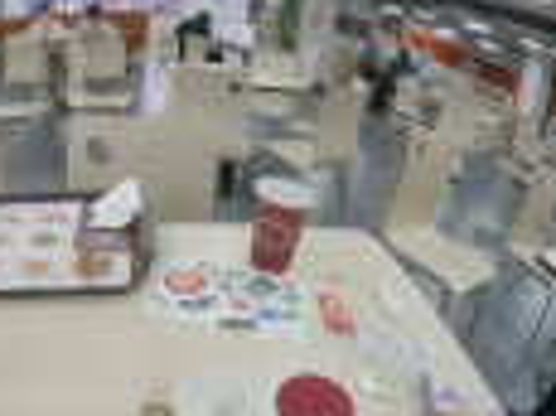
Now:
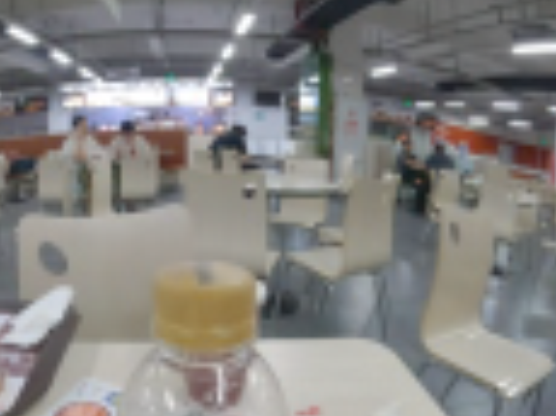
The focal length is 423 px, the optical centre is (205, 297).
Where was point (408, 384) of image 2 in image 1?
[392, 268]
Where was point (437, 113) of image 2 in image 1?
[404, 19]
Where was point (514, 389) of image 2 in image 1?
[461, 286]
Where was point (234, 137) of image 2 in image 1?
[201, 24]
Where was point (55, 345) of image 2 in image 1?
[145, 226]
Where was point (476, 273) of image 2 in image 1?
[436, 183]
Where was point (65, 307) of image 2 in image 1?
[139, 194]
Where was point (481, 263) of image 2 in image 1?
[441, 175]
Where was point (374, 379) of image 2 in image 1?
[370, 260]
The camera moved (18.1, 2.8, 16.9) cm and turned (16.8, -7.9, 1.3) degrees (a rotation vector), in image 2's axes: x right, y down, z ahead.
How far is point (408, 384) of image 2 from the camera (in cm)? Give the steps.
Same point in image 1: (392, 268)
Lens distortion: too large to triangulate
Depth ≈ 46.1 cm
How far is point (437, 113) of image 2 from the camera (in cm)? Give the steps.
Same point in image 1: (404, 19)
Lens distortion: too large to triangulate
Depth ≈ 665.6 cm
